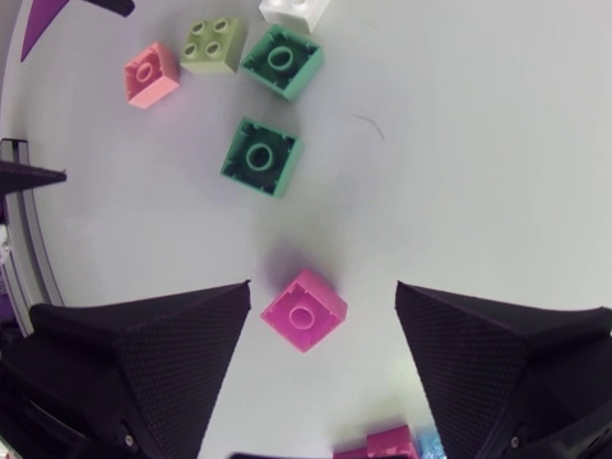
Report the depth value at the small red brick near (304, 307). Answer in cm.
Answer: ~14.2 centimetres
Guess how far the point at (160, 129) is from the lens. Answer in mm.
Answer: ~167 millimetres
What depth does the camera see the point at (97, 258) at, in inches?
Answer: ~7.4 inches
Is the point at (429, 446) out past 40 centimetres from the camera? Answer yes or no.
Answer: no
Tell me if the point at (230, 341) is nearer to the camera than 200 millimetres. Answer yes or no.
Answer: yes
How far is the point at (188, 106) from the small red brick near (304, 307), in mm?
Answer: ~139 millimetres
